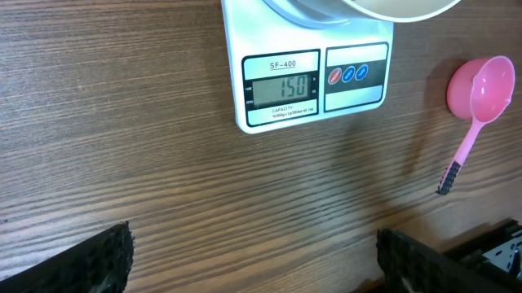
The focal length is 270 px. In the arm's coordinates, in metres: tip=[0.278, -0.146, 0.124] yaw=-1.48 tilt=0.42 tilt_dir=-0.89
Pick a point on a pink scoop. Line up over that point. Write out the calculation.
Pink scoop: at (481, 88)
Going straight down, the gripper lands at: (203, 151)
Error right in the image ~ 0.325 m
Error up in the image ~ 0.055 m
Image right, in the arm's axes = (cos(yaw), sin(yaw)) = (cos(-1.48), sin(-1.48)) = (0.091, -0.996)
Image up, in the arm's axes = (-sin(yaw), cos(yaw)) = (0.996, 0.091)
Move = error right * image right + error up * image up = 0.325 * (0.091, -0.996) + 0.055 * (0.996, 0.091) = (0.084, -0.319) m
New position = tip + move = (0.278, -0.146) + (0.084, -0.319) = (0.362, -0.465) m
Length of the move = sqrt(0.084**2 + (-0.319)**2) = 0.330 m
Lined up already (within 0.02 m)? 0.330 >= 0.02, so no
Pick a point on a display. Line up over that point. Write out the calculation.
Display: at (285, 89)
Going straight down, the gripper lands at: (203, 151)
Error right in the image ~ 0.065 m
Error up in the image ~ 0.051 m
Image right, in the arm's axes = (cos(yaw), sin(yaw)) = (cos(-1.48), sin(-1.48)) = (0.091, -0.996)
Image up, in the arm's axes = (-sin(yaw), cos(yaw)) = (0.996, 0.091)
Move = error right * image right + error up * image up = 0.065 * (0.091, -0.996) + 0.051 * (0.996, 0.091) = (0.057, -0.060) m
New position = tip + move = (0.278, -0.146) + (0.057, -0.060) = (0.335, -0.206) m
Length of the move = sqrt(0.057**2 + (-0.060)**2) = 0.083 m
Lined up already (within 0.02 m)? 0.083 >= 0.02, so no
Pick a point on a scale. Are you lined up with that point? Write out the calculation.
Scale: at (308, 57)
Going straight down, the gripper lands at: (203, 151)
Error right in the image ~ 0.083 m
Error up in the image ~ 0.077 m
Image right, in the arm's axes = (cos(yaw), sin(yaw)) = (cos(-1.48), sin(-1.48)) = (0.091, -0.996)
Image up, in the arm's axes = (-sin(yaw), cos(yaw)) = (0.996, 0.091)
Move = error right * image right + error up * image up = 0.083 * (0.091, -0.996) + 0.077 * (0.996, 0.091) = (0.084, -0.076) m
New position = tip + move = (0.278, -0.146) + (0.084, -0.076) = (0.362, -0.222) m
Length of the move = sqrt(0.084**2 + (-0.076)**2) = 0.113 m
Lined up (within 0.02 m)? 0.113 >= 0.02, so no
